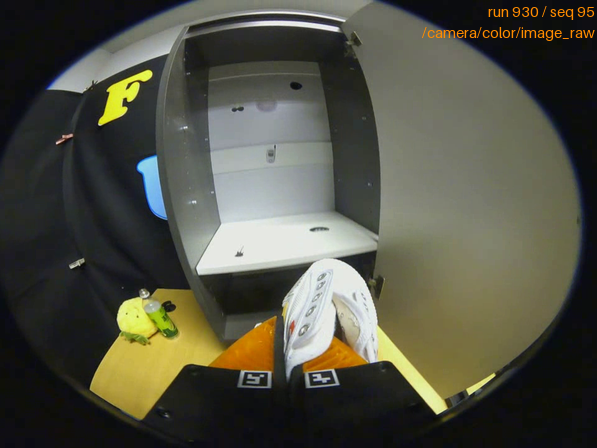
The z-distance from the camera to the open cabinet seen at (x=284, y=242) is 374 millimetres.
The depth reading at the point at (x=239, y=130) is 487 millimetres.
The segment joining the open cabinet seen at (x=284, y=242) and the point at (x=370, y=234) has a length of 176 millimetres.
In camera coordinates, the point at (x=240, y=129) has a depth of 487 millimetres.
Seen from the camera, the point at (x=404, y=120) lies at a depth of 227 millimetres.
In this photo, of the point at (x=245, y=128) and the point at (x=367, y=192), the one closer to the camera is the point at (x=367, y=192).
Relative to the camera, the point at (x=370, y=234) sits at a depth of 398 millimetres.
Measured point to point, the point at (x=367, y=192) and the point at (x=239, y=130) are 381 millimetres apart.
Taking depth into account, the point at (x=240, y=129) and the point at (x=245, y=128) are 14 millimetres apart.
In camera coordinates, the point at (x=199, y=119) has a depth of 368 millimetres.
